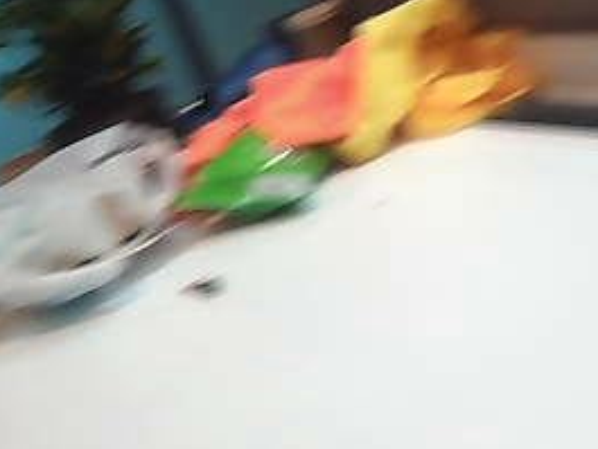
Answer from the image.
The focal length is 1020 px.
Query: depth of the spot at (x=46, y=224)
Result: ~95.1 centimetres
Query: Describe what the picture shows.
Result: A blurry view of a white surface with a whitish object and a row of crumpled green, coral, yellow and orange items along its far side, with something dark and plant-like behind.
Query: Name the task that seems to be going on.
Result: Possibly sorting or clearing items on a table
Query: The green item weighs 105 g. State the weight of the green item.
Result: 105 g
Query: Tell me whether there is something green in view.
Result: Yes, there is a shiny green item among the colourful things.
